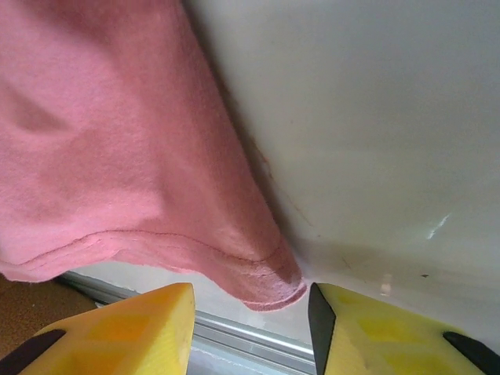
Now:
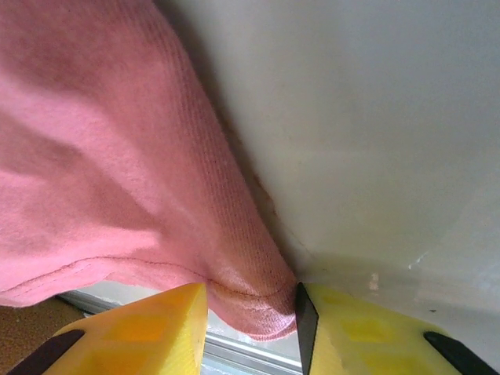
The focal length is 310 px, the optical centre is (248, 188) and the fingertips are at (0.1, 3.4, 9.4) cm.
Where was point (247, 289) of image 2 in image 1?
[241, 252]
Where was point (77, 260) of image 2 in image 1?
[88, 233]
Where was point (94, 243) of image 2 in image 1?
[103, 210]
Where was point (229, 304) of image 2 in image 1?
[227, 269]
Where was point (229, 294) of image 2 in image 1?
[226, 259]
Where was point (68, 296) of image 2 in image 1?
[81, 284]
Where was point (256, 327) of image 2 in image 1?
[252, 294]
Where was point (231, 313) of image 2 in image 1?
[230, 279]
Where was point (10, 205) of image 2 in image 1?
[27, 169]
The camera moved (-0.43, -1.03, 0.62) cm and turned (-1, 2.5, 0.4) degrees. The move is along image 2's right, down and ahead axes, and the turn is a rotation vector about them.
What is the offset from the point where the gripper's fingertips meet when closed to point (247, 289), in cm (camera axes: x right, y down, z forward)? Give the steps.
Same point in image 1: (241, 252)
Lens distortion: small
Corrected for the turn = (241, 252) rotated by (1, -2.5, -0.4) degrees = (228, 247)
Parallax in y = 247 − 289 = -42 px
Pixels from centre = 247 − 188 = 59 px
Depth = (focal length × move down − pixels from centre × move ahead) / parallax = (310 × (-1.03) − 59 × 0.62) / (-42) = (-319.3 − 36.58) / (-42) = -355.88 / (-42) = 8.5 cm
Right of the camera = (x − centre x) × depth / focal length = (247 − 248) × 8.5 / 310 = 0.0 cm
Down from the camera = (y − centre y) × depth / focal length = (289 − 188) × 8.5 / 310 = 2.8 cm
From the fingertips = (right, down, depth) − fingertips = (0.0, 2.8, 8.5) − (0.1, 3.4, 9.4) = (-0.1, -0.6, -0.9) cm
Between the fingers? yes
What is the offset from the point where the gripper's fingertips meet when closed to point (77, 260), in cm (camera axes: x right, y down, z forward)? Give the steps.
Same point in image 1: (88, 233)
Lens distortion: small
Corrected for the turn = (88, 233) rotated by (1, -2.5, -0.4) degrees = (71, 230)
Parallax in y = 230 − 260 = -30 px
Pixels from centre = 230 − 188 = 42 px
Depth = (focal length × move down − pixels from centre × move ahead) / parallax = (310 × (-1.03) − 42 × 0.62) / (-30) = (-319.3 − 26.04) / (-30) = -345.34 / (-30) = 11.5 cm
Right of the camera = (x − centre x) × depth / focal length = (77 − 248) × 11.5 / 310 = -6.3 cm
Down from the camera = (y − centre y) × depth / focal length = (260 − 188) × 11.5 / 310 = 2.7 cm
From the fingertips = (right, down, depth) − fingertips = (-6.3, 2.7, 11.5) − (0.1, 3.4, 9.4) = (-6.4, -0.7, 2.1) cm
Between the fingers? no
